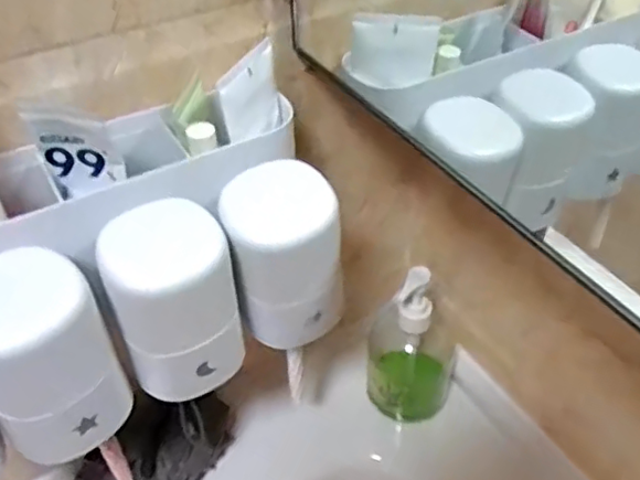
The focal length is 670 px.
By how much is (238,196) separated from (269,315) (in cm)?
8.0

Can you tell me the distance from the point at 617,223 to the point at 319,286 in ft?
2.029

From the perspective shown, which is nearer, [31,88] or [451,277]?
[31,88]

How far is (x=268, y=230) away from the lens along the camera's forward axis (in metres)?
0.382

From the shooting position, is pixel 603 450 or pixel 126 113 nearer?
pixel 126 113

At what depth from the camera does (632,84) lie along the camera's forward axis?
47.2cm

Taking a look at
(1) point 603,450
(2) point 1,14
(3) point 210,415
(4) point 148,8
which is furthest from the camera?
(3) point 210,415

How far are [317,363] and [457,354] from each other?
5.49 inches

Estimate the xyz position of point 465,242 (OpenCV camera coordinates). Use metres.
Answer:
(0.127, 0.002, 0.579)

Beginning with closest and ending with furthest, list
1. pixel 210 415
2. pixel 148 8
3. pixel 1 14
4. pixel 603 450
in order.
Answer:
pixel 1 14 → pixel 148 8 → pixel 603 450 → pixel 210 415

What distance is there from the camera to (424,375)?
2.123 ft

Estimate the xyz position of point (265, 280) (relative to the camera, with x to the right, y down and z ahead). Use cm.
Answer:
(-3.2, 2.4, 39.8)

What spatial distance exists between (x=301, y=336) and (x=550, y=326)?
8.48 inches

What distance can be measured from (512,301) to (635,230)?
0.460 meters

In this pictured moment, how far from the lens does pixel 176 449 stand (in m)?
0.562

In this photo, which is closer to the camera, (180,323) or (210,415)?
(180,323)

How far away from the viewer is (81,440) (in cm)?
38.6

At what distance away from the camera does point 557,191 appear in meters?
0.495

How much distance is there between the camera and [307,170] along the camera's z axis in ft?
1.299

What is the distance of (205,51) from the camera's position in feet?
1.409

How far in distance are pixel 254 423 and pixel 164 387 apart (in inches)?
9.35

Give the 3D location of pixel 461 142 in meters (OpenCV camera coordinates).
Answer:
(0.092, -0.063, 0.429)

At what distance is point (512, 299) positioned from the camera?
1.818ft
